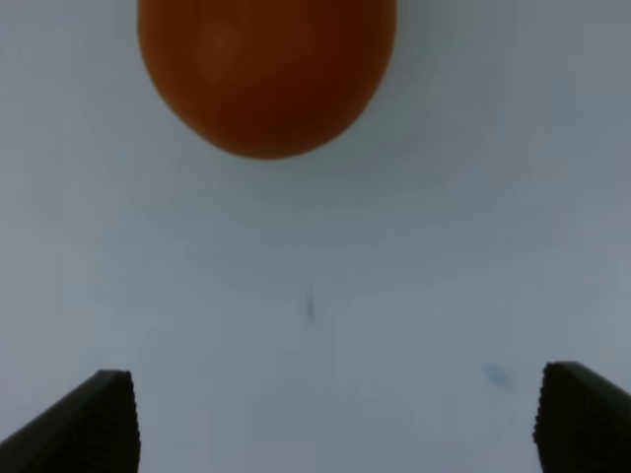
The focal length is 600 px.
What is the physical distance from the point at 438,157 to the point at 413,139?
0.011 metres

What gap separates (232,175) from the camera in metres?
0.212

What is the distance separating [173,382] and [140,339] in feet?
0.075

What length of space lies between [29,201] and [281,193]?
0.091 metres

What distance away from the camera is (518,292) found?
225 mm

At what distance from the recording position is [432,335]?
0.763 feet

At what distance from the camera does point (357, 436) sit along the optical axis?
0.823 ft

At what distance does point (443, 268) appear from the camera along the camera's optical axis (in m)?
0.222

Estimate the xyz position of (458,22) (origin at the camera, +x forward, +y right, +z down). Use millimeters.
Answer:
(192, 46, -67)

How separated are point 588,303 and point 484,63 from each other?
3.86 inches

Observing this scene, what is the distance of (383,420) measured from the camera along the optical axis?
0.812ft

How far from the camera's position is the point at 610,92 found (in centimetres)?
19.8

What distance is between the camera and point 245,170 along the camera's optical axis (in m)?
0.211

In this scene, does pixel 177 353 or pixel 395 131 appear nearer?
pixel 395 131

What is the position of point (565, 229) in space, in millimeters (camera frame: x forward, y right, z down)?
(215, 89, -2)

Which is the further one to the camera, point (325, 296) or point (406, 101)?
point (325, 296)
